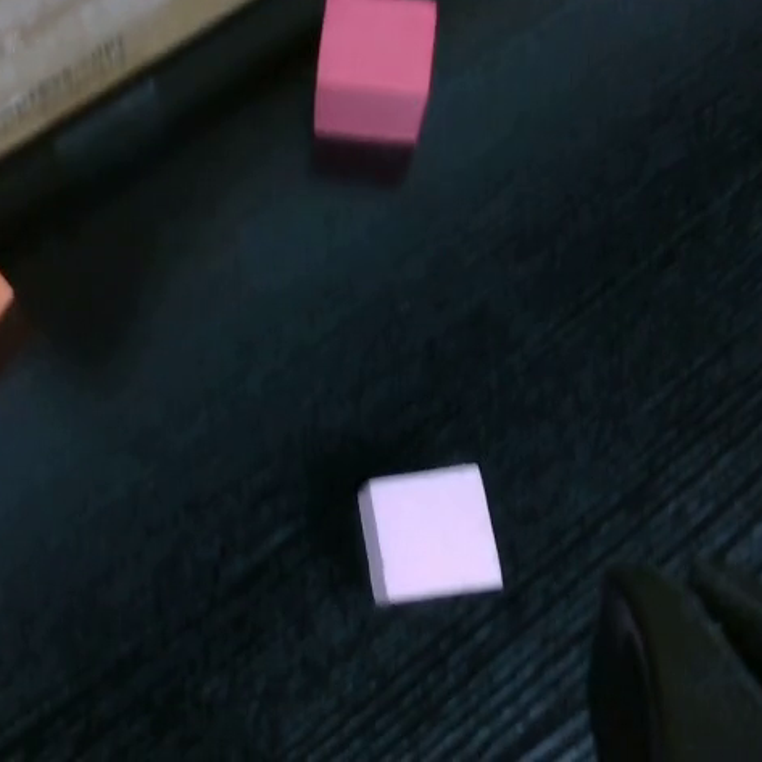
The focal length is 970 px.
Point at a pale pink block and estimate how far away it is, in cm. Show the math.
Location: (430, 534)
Edge pixels: (419, 471), (438, 598)
Span in the image = √((438 - 419)² + (598 - 471)²) = 128 px
Real span ≈ 3.8 cm
Depth = focal length × real span / span in the image = 970 × 3.8 / 128 = 28.8 cm
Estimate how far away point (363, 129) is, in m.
0.363
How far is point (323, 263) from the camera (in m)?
0.353
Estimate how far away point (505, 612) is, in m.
0.321
